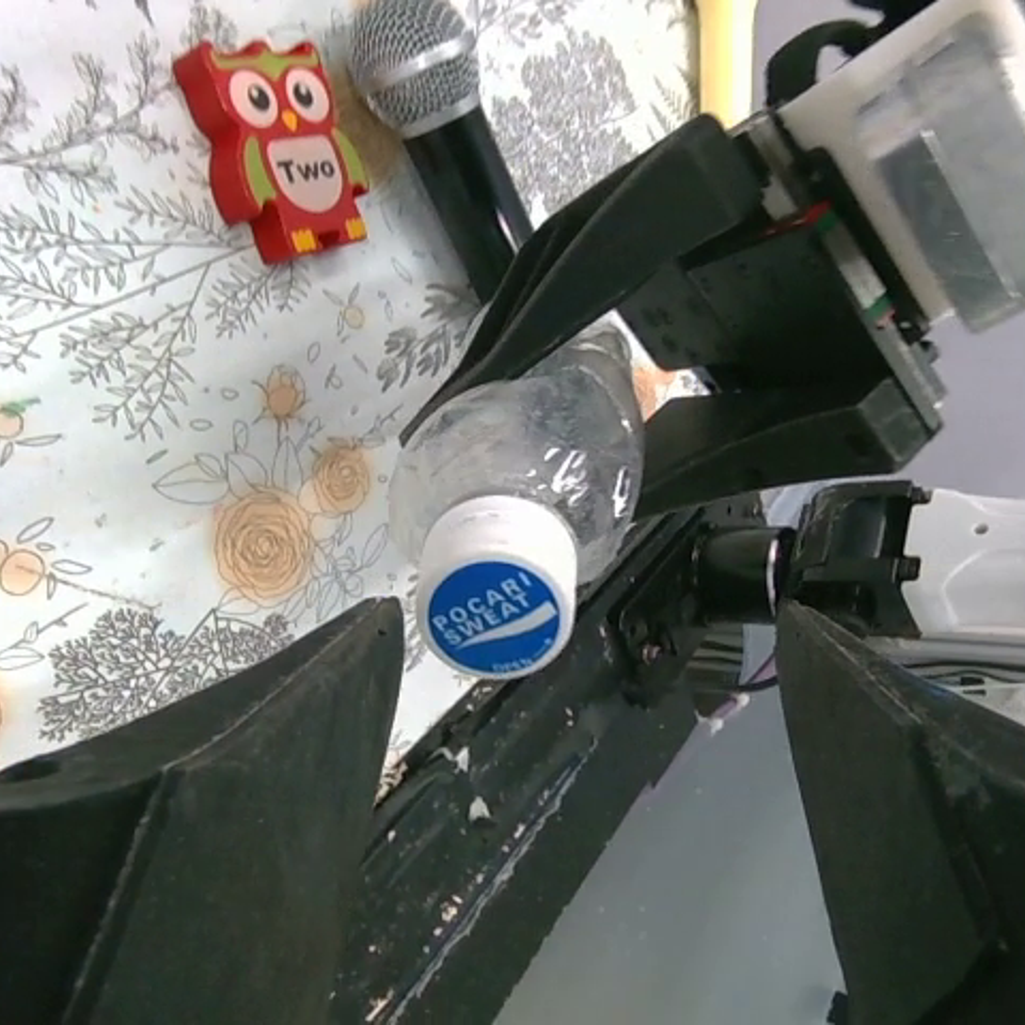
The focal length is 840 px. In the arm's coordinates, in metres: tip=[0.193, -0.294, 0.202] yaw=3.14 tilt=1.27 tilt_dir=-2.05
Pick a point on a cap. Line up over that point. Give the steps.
Cap: pixel (500, 560)
Going straight down, the gripper lands at: (543, 621)
Error right in the picture ≈ -0.010 m
Error up in the picture ≈ 0.011 m
Picture right, in the arm's axes = (cos(yaw), sin(yaw)) = (cos(3.14), sin(3.14)) = (-1.000, 0.002)
Picture up, in the arm's axes = (-sin(yaw), cos(yaw)) = (-0.002, -1.000)
Move = error right * picture right + error up * picture up = -0.010 * (-1.000, 0.002) + 0.011 * (-0.002, -1.000) = (0.010, -0.011) m
Target = tip + move = (0.193, -0.294) + (0.010, -0.011) = (0.203, -0.305) m
Length of the move = sqrt(0.010^2 + (-0.011)^2) = 0.015 m
Lined up to begin with (within 0.02 m)? 0.015 < 0.02, so yes
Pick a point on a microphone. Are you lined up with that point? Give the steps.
Microphone: pixel (411, 52)
Going straight down, the gripper lands at: (543, 621)
Error right in the picture ≈ 0.068 m, ignoring height (the point only appears left of the landing spot because of the viewpoint)
Error up in the picture ≈ 0.208 m
Picture right, in the arm's axes = (cos(yaw), sin(yaw)) = (cos(3.14), sin(3.14)) = (-1.000, 0.002)
Picture up, in the arm's axes = (-sin(yaw), cos(yaw)) = (-0.002, -1.000)
Move = error right * picture right + error up * picture up = 0.068 * (-1.000, 0.002) + 0.208 * (-0.002, -1.000) = (-0.068, -0.208) m
Target = tip + move = (0.193, -0.294) + (-0.068, -0.208) = (0.125, -0.502) m
Length of the move = sqrt((-0.068)^2 + (-0.208)^2) = 0.219 m
Lined up (within 0.02 m)? 0.219 >= 0.02, so no
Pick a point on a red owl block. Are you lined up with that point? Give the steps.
Red owl block: pixel (287, 176)
Going straight down, the gripper lands at: (543, 621)
Error right in the picture ≈ 0.038 m, ignoring height (the point only appears left of the landing spot because of the viewpoint)
Error up in the picture ≈ 0.153 m
Picture right, in the arm's axes = (cos(yaw), sin(yaw)) = (cos(3.14), sin(3.14)) = (-1.000, 0.002)
Picture up, in the arm's axes = (-sin(yaw), cos(yaw)) = (-0.002, -1.000)
Move = error right * picture right + error up * picture up = 0.038 * (-1.000, 0.002) + 0.153 * (-0.002, -1.000) = (-0.038, -0.153) m
Target = tip + move = (0.193, -0.294) + (-0.038, -0.153) = (0.155, -0.447) m
Length of the move = sqrt((-0.038)^2 + (-0.153)^2) = 0.158 m
Lined up (within 0.02 m)? 0.158 >= 0.02, so no
